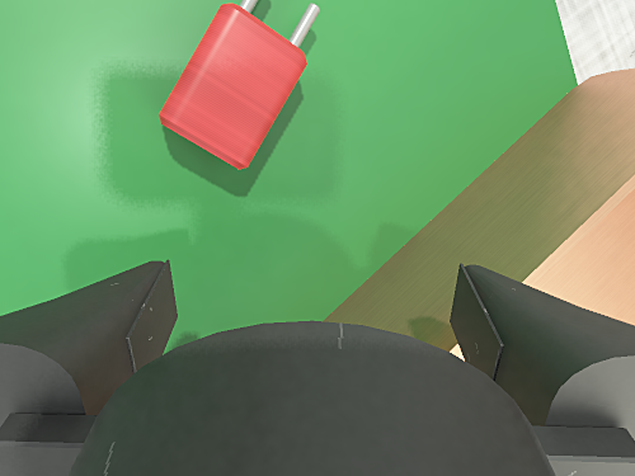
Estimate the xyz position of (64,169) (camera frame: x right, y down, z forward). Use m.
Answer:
(-0.084, -0.023, 0.155)

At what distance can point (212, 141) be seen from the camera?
14.9cm

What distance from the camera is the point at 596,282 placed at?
0.228 m

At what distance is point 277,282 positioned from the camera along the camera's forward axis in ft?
0.608

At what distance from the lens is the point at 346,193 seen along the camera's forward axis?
18.6 cm

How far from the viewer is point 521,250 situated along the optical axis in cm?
14.9

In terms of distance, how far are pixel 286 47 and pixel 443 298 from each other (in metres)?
0.094

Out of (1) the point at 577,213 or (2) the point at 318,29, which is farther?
(2) the point at 318,29

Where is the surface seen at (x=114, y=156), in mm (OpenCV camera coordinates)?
(-69, -27, 159)

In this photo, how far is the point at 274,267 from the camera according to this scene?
0.184 meters

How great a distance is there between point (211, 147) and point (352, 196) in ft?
0.200

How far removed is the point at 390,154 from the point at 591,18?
104mm

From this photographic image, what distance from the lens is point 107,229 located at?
0.163 meters

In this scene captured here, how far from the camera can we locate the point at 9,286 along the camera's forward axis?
0.157 metres

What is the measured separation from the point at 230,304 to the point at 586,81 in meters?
0.173
